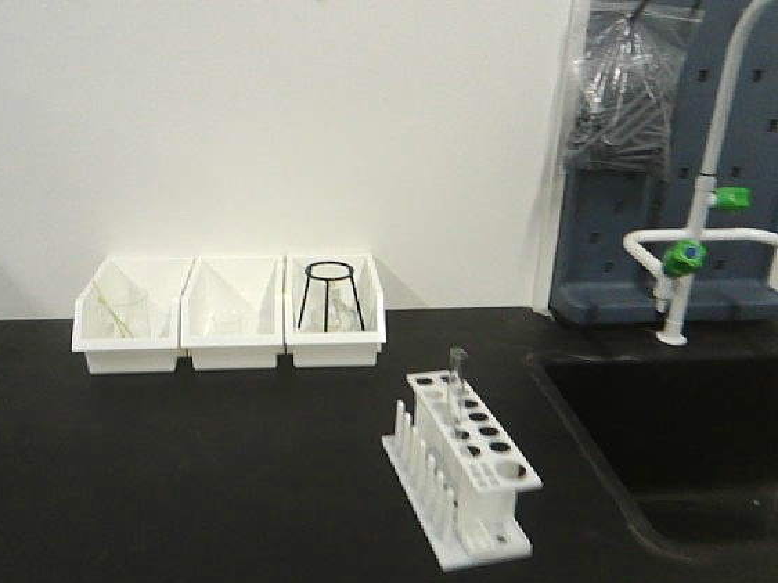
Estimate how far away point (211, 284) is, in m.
1.247
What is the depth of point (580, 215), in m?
1.220
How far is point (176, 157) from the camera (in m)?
1.161
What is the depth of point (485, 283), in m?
1.282
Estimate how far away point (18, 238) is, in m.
1.217
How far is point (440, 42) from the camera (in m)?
1.115
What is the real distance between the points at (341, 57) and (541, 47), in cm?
33.7
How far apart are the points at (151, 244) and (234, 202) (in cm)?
16.8
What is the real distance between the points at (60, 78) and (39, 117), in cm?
7.5
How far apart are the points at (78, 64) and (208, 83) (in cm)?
20.9
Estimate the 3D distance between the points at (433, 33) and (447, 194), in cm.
26.7
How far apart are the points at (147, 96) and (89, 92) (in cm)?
9.4
